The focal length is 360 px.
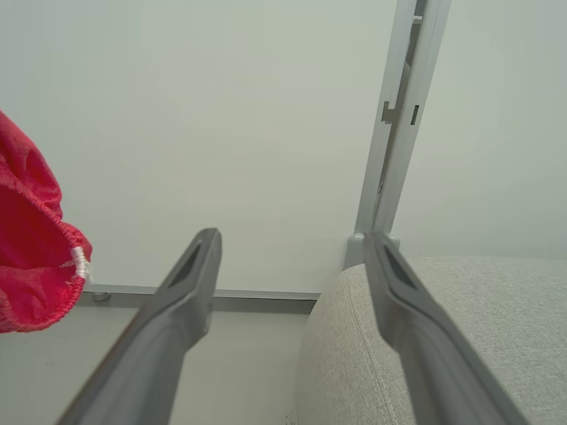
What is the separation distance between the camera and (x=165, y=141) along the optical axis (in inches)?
26.33

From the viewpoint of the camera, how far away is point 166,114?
2.136ft

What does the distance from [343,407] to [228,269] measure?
0.497 metres

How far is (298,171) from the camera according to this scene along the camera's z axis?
69.7 cm

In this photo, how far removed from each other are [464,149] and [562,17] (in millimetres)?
256

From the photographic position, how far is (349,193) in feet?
2.337

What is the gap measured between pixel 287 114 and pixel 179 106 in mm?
191

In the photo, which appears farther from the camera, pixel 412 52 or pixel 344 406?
pixel 412 52

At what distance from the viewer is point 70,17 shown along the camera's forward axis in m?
0.583

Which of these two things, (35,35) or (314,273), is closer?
(35,35)

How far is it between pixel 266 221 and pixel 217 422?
0.373 m

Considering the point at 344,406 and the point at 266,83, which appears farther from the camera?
the point at 266,83

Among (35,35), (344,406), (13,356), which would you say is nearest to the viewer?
(344,406)

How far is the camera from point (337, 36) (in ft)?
2.032

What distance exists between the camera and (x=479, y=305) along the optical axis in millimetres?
362

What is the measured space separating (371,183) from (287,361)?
38.8 cm

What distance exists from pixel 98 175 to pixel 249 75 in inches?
13.30

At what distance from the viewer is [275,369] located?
68.6 centimetres

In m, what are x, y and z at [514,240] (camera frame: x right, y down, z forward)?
(0.480, 0.059, 0.750)

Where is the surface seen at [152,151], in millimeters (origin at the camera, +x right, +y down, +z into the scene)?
(-242, -112, 674)

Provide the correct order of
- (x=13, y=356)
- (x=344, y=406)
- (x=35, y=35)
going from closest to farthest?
(x=344, y=406) → (x=35, y=35) → (x=13, y=356)

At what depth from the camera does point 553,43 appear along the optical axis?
2.048 ft

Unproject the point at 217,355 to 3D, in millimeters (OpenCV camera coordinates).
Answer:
(-135, 291, 714)
